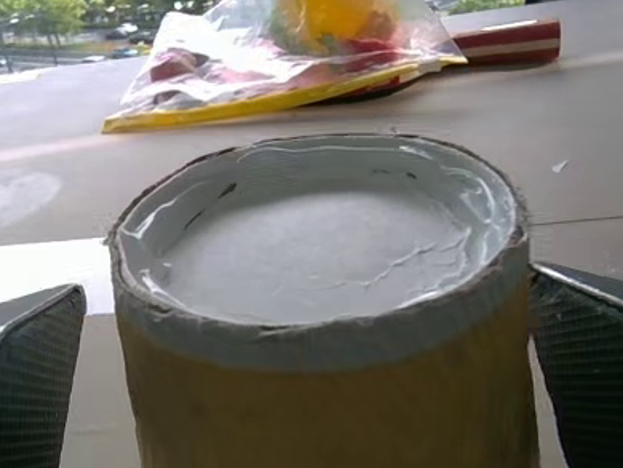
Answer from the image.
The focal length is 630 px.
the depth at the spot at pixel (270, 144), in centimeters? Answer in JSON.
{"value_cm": 10.3}
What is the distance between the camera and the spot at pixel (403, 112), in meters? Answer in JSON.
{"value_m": 0.390}
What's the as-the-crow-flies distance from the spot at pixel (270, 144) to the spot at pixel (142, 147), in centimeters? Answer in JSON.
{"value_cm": 30.0}
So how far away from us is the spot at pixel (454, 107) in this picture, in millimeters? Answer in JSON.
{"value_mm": 388}
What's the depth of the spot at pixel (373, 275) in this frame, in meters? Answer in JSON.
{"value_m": 0.076}
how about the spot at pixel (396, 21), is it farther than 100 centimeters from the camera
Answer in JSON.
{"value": false}
